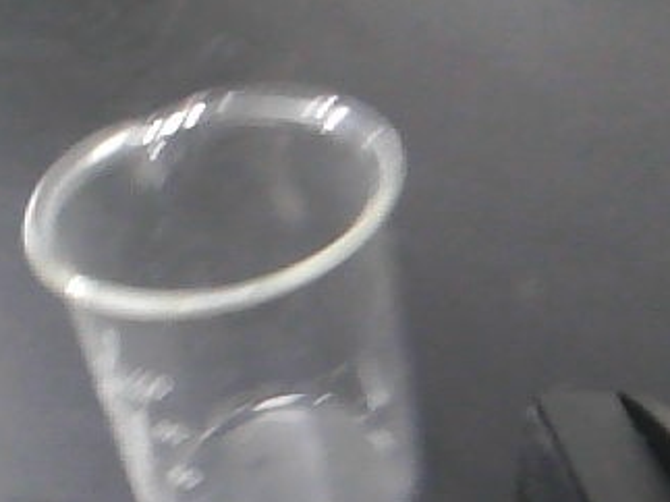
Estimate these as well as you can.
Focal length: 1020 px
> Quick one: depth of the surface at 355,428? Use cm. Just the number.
19.8
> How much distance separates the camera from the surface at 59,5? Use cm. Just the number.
44.2
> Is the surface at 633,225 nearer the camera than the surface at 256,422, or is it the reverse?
surface at 256,422
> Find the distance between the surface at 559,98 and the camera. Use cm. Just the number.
31.9
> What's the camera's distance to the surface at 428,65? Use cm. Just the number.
35.0
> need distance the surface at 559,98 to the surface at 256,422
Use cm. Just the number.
17.6
